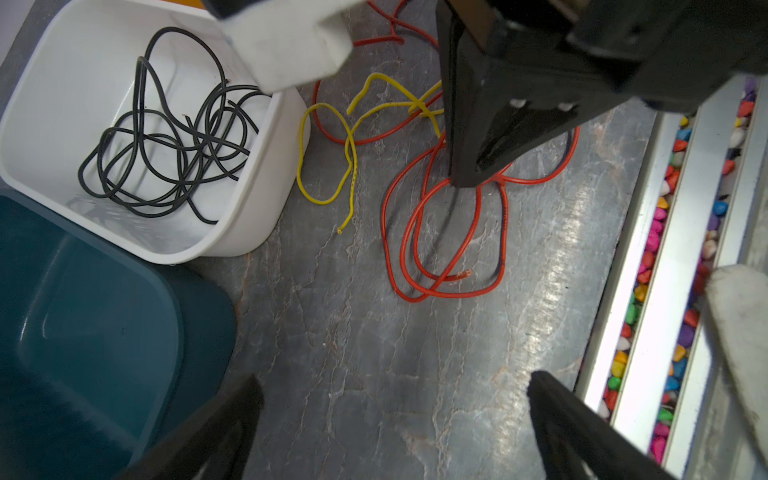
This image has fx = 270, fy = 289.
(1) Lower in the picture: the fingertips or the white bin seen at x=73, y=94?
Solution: the fingertips
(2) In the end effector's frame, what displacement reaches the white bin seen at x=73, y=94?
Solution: left 0.29 metres, up 0.09 metres and forward 0.22 metres
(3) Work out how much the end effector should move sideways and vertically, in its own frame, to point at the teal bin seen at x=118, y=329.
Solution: left 0.24 metres and down 0.09 metres
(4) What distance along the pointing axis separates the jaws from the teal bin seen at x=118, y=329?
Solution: 0.12 metres
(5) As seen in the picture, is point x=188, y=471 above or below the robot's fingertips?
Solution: below
